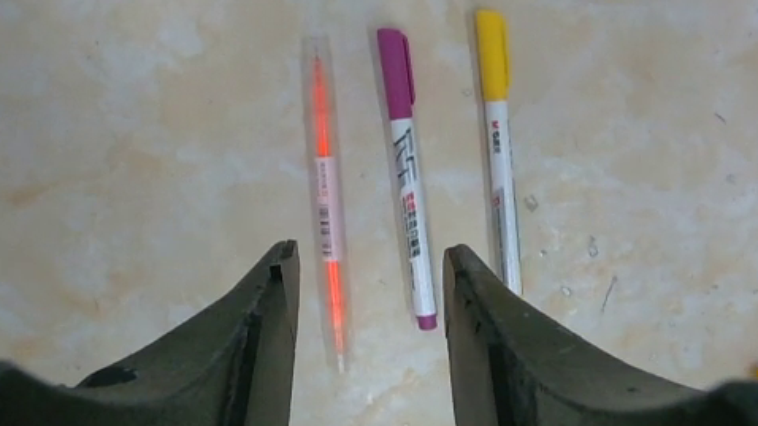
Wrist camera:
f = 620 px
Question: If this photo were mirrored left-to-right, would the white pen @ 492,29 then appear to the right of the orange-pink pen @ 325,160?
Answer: no

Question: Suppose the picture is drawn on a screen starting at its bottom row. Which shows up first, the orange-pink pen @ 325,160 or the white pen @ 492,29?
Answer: the orange-pink pen

